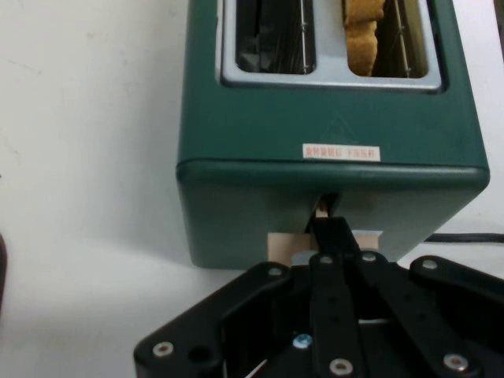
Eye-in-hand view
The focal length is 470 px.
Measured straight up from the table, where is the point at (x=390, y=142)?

The point at (x=390, y=142) is 16.0 centimeters above the table.

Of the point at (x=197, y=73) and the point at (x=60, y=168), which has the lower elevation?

Of the point at (x=197, y=73) and the point at (x=60, y=168), the point at (x=60, y=168) is lower.

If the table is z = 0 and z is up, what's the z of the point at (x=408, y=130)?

The point at (x=408, y=130) is 16.0 centimeters above the table.

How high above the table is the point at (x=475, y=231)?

The point at (x=475, y=231) is 0.0 centimeters above the table.

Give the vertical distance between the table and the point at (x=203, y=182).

Relative to the table, the height of the point at (x=203, y=182) is 15.2 centimeters.

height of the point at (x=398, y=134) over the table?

Relative to the table, the height of the point at (x=398, y=134) is 16.1 centimeters.

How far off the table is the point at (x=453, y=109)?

Measured up from the table, the point at (x=453, y=109) is at 16.0 centimeters.

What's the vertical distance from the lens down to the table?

The camera is 31.7 centimeters above the table.

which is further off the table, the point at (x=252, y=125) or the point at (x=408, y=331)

The one that's higher is the point at (x=408, y=331).

